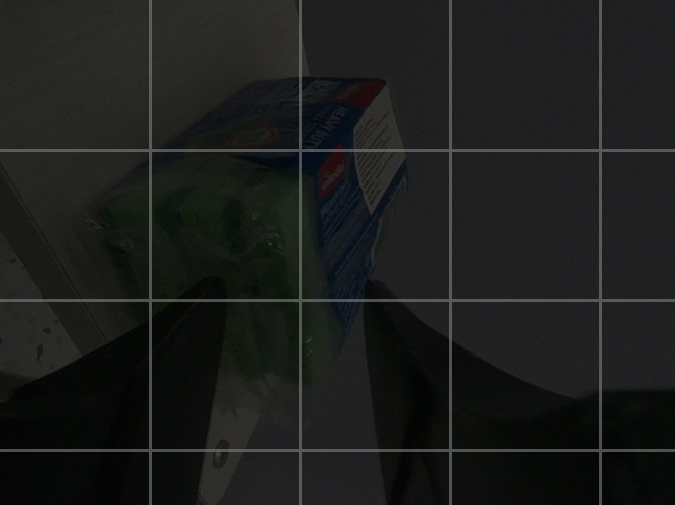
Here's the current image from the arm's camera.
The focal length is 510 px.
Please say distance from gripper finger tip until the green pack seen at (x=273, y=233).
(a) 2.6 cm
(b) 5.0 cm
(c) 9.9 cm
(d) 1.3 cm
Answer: a
